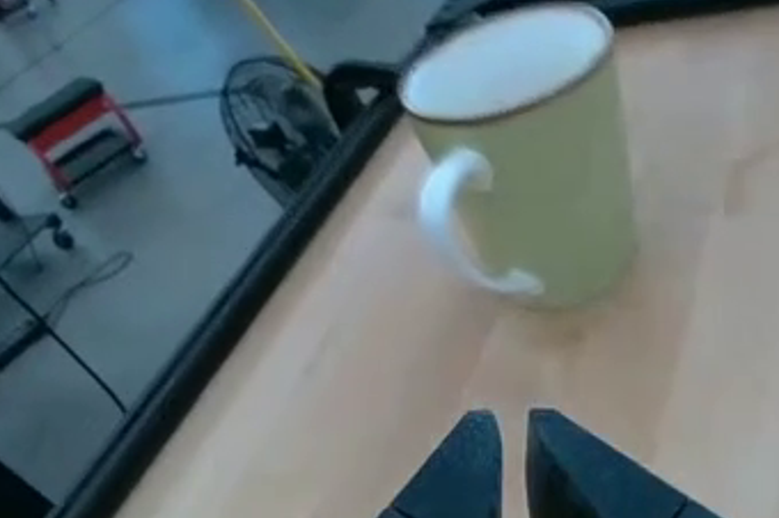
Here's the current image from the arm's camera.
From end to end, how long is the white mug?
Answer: 139 millimetres
